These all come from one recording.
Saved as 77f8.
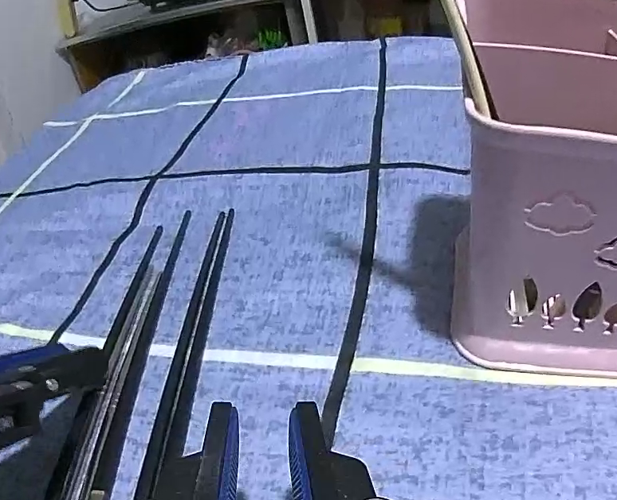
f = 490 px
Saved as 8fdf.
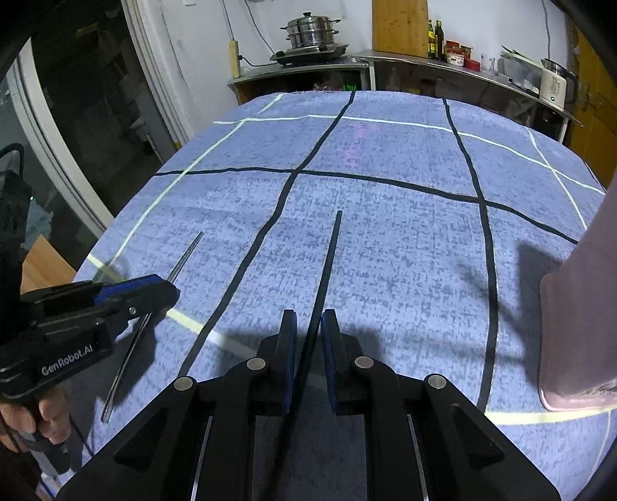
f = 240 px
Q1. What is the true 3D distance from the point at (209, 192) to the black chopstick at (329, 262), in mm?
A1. About 150 millimeters

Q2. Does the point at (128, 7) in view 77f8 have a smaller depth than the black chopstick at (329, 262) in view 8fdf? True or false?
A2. False

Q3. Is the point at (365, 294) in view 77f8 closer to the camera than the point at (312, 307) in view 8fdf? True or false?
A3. False

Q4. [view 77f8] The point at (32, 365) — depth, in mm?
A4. About 177 millimeters

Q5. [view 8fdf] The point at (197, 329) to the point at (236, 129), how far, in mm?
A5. About 317 millimeters

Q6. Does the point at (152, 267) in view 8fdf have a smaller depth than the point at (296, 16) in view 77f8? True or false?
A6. True

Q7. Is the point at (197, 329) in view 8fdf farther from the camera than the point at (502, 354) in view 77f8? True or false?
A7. False

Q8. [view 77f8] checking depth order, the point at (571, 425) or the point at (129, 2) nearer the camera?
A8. The point at (571, 425)

